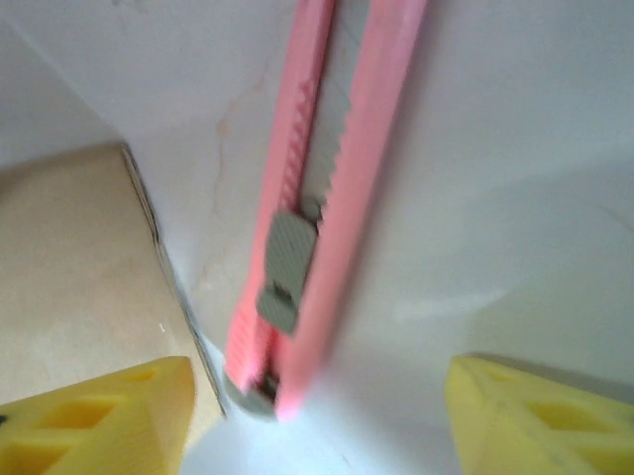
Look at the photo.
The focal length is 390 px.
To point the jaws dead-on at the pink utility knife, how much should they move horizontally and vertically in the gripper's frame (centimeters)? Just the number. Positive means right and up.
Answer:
-0.3, +3.3
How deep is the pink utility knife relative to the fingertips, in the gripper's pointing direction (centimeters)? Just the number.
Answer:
1.4
